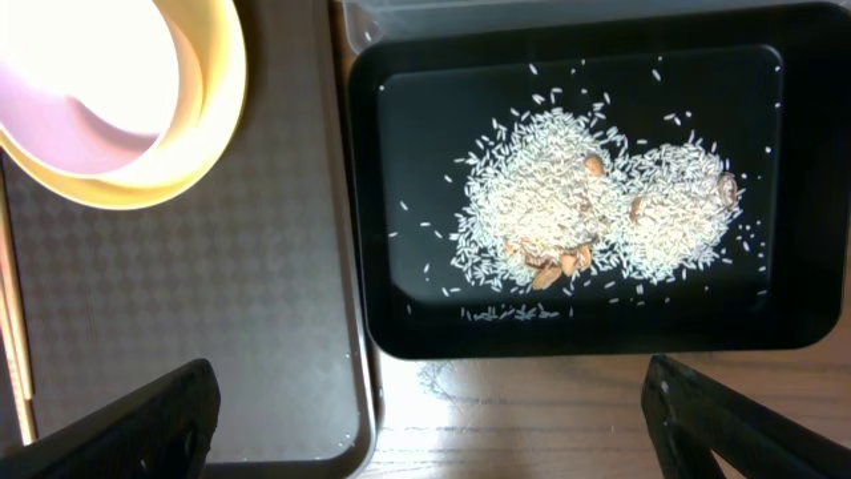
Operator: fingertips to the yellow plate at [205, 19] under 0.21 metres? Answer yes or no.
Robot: no
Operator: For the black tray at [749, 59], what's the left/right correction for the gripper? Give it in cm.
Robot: 19.8 centimetres to the right
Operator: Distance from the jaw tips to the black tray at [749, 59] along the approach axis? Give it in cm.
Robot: 21.1 centimetres
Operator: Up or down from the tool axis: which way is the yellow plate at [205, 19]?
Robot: up
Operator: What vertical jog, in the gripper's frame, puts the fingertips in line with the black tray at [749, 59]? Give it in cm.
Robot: 6.2 centimetres up
